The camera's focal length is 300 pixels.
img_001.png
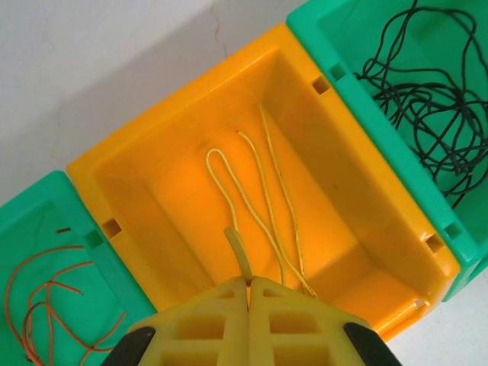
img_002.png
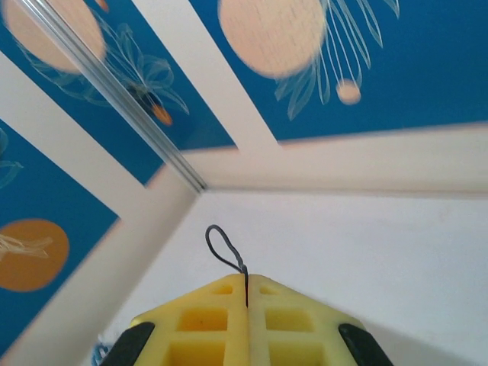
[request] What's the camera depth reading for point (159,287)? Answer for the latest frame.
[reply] 72.5 cm
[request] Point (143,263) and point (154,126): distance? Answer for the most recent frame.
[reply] 39.7 cm
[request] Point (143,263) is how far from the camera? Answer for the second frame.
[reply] 87.0 cm
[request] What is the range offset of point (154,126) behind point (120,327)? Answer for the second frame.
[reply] 14.2 cm
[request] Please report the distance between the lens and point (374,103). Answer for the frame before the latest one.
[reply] 13.6 cm
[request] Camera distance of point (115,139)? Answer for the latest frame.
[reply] 80.3 cm
